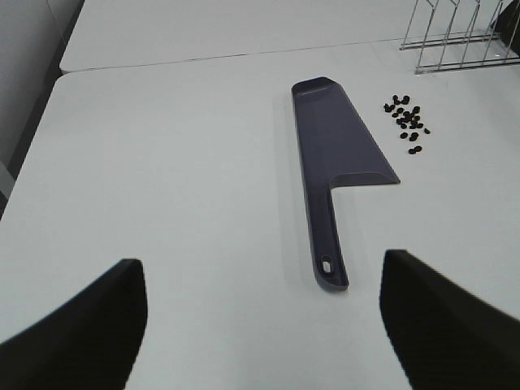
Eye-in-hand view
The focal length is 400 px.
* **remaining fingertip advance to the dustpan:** 35.7 centimetres.
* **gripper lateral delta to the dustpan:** Right: 10.0 centimetres.
